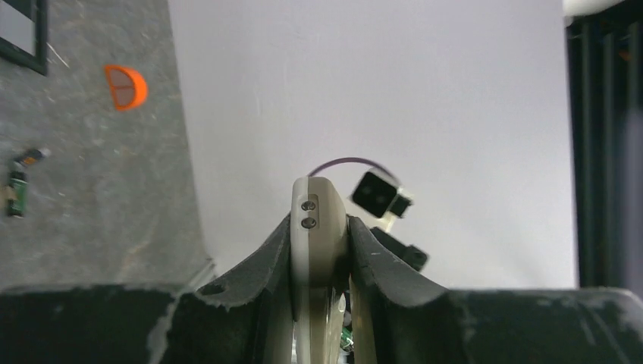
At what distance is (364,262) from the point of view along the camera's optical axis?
0.093 meters

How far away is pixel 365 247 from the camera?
105mm

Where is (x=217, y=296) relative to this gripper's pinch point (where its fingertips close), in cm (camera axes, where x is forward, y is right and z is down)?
(-8.2, -2.0, 0.5)

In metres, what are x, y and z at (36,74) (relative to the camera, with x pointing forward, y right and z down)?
(0.347, -0.311, -0.116)

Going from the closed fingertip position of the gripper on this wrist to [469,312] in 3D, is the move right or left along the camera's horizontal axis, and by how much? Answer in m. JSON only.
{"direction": "right", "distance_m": 0.016}

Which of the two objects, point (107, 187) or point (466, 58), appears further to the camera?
point (466, 58)

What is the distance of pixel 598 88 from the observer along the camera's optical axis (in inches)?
75.63

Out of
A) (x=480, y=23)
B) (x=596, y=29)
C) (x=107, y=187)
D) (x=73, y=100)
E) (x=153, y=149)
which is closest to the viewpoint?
(x=73, y=100)

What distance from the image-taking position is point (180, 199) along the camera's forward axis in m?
0.673

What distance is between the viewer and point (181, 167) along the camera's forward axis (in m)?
0.697

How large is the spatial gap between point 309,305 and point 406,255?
0.211 meters

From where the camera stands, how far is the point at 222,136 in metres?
0.782

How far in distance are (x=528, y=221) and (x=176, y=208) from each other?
830mm

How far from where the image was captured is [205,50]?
761 mm

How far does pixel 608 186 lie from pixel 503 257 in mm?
1648

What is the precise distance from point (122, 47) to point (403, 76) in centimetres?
57.5

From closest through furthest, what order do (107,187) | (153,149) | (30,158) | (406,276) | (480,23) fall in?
(406,276) < (30,158) < (107,187) < (153,149) < (480,23)

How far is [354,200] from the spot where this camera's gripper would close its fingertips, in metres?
0.210

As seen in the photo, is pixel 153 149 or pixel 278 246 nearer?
pixel 278 246

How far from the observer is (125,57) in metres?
0.522

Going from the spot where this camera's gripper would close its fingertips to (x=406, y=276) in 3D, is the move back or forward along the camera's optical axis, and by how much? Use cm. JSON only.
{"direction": "back", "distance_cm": 6.7}

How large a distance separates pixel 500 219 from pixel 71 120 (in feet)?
2.880

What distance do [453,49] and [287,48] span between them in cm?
39.1

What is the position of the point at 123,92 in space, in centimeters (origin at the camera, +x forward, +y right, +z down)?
(48.1, -30.2, -13.4)

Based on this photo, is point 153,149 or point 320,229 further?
point 153,149

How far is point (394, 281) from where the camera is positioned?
0.078m

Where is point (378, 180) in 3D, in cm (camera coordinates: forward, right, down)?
(35.2, 5.6, -0.2)
